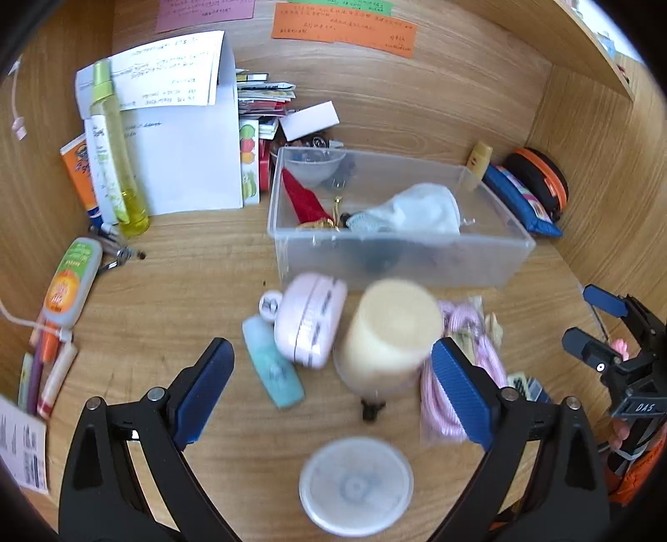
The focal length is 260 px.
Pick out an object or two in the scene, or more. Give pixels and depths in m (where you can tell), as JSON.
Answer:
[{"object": "yellow jar", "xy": [392, 329], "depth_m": 0.137}, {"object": "white pouch", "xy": [421, 209], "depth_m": 0.242}, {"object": "clear plastic bin", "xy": [400, 259]}, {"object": "teal tube", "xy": [273, 367], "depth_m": 0.164}, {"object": "red pouch", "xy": [304, 198], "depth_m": 0.257}, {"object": "white round lid", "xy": [357, 486], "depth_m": 0.103}]

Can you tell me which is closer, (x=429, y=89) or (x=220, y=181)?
(x=220, y=181)

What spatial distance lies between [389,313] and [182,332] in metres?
0.164

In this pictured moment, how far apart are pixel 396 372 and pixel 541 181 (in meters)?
0.436

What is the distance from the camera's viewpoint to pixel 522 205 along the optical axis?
329 millimetres

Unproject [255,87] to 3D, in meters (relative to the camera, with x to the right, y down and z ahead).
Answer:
(-0.094, -0.218, 0.239)

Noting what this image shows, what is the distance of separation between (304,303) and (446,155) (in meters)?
0.432

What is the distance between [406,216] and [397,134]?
228 mm

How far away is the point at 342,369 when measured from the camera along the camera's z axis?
17.2 centimetres

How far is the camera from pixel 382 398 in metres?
0.169

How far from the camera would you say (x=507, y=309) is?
24.5 centimetres

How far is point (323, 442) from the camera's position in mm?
143

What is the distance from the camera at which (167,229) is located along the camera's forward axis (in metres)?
0.262

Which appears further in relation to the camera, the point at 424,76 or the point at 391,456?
the point at 424,76

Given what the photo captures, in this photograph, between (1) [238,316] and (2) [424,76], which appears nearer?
(1) [238,316]

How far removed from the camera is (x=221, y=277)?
22.7 centimetres

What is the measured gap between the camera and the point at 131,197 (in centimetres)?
22.1

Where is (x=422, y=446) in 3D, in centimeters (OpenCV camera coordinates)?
(6.4, 12.7, 14.5)
